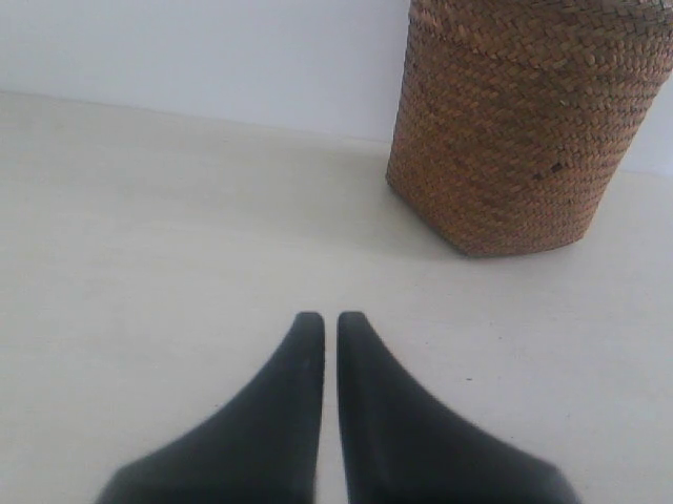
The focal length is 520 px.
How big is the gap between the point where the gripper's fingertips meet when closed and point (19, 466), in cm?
24.0

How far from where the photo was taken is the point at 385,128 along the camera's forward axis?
0.68m

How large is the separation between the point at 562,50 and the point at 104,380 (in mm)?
383

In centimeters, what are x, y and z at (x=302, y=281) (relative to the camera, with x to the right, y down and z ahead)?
(-2.7, 4.4, 42.6)

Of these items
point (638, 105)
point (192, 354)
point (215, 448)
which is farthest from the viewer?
point (638, 105)

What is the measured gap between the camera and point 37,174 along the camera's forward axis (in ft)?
1.63

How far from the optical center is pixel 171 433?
0.30 metres

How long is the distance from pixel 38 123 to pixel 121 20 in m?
0.15

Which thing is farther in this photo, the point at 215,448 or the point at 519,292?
the point at 519,292

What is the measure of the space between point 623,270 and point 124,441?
46.8cm

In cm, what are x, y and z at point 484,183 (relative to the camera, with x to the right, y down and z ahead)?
(13.1, -4.0, 45.3)

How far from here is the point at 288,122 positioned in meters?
0.67

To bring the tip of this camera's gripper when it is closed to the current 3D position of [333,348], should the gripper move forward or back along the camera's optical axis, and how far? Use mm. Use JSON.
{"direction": "back", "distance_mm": 23}

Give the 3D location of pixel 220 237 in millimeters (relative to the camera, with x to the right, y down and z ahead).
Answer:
(-101, 8, 460)

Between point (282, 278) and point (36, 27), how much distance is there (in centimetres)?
43.7

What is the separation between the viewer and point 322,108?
0.67 m

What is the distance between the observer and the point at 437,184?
487mm

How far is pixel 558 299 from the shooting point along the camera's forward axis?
1.507 feet

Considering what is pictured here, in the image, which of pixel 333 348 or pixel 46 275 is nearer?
pixel 333 348

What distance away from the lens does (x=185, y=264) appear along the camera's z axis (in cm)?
42.2

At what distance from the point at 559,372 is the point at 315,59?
1.435 ft

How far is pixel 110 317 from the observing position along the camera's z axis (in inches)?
14.25

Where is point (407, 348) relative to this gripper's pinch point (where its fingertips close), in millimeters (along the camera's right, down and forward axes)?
(52, 56, 262)

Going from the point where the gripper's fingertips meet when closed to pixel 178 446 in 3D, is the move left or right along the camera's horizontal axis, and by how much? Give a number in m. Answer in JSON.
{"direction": "left", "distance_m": 0.020}

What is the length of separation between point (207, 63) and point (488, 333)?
1.472 feet

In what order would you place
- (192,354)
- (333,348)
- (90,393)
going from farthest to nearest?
(192,354) → (90,393) → (333,348)
